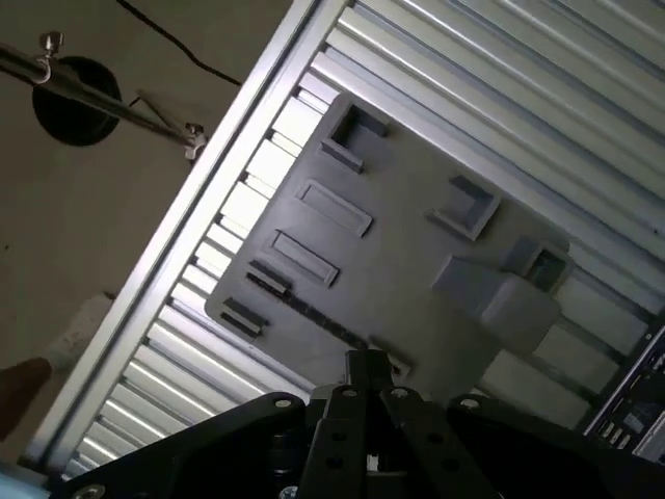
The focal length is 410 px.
Question: What is the distance between the ram @ (307, 309) and the tray @ (405, 259), measured point to point? Tell me briefly.
Answer: ~8.6 cm

Question: the depth at the ram @ (307, 309)? Tell me briefly.
Answer: 32.1 cm.

Question: If I'm looking through this camera, how far away is the spot at (417, 241)? Tell me briefly.
Answer: 31.8 cm or so.

Question: Now find how far the spot at (387, 84) is from the spot at (581, 317). Tell me briefly.
Answer: My estimate is 24.0 cm.

Question: The tray @ (405, 259) — depth? Tell me briefly.
Answer: Maybe 31.9 cm.

Question: What's the camera's distance to the spot at (136, 147)? Tell me briefly.
Answer: 109.4 cm from the camera.

Question: Is the spot at (327, 316) less than 19 cm away from where the picture was taken? True or false?
Answer: False.

Question: So how far away from us is the spot at (387, 84) in this picture? Tell me briefly.
Answer: About 31.9 cm from the camera.

